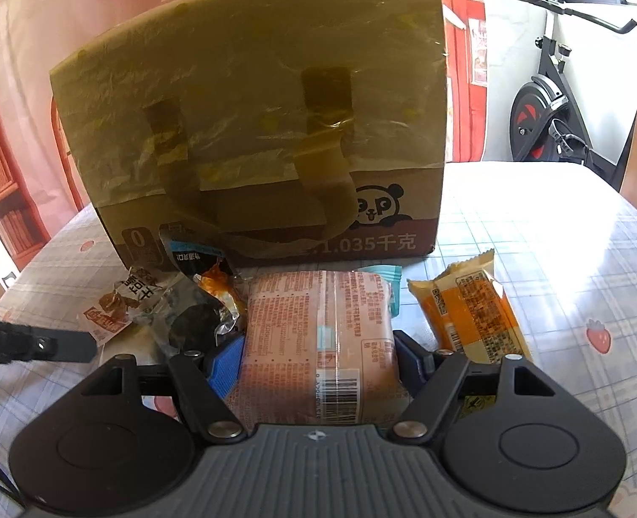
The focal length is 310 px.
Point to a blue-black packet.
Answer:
(197, 262)

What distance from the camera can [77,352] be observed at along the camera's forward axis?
14.0 cm

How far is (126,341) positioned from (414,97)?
27.4 centimetres

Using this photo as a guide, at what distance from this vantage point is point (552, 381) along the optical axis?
0.064 metres

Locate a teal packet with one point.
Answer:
(395, 288)

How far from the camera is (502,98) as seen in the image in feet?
4.130

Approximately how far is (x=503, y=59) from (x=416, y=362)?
172.2 cm

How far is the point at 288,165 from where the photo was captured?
0.202 m

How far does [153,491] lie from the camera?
35mm

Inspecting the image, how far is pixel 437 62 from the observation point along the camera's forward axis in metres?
0.157

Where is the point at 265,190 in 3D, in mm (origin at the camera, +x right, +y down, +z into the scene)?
(-37, -47, 214)

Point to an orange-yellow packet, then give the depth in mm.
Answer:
[468,313], 145 mm

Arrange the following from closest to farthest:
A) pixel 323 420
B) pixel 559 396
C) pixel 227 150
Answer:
pixel 559 396, pixel 323 420, pixel 227 150

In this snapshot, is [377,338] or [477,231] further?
[477,231]

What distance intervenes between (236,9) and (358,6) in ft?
0.235

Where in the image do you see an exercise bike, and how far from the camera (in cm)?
(552, 106), 84.1 cm

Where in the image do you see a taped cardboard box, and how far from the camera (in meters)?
(252, 119), 0.186 meters

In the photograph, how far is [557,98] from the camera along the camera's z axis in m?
0.814

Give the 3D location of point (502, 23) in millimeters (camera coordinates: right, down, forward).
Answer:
(909, -1159, 1027)

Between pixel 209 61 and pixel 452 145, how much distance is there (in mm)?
574

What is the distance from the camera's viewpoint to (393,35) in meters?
0.148

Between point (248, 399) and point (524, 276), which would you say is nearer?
point (248, 399)

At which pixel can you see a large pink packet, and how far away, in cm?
(320,330), 12.3 cm
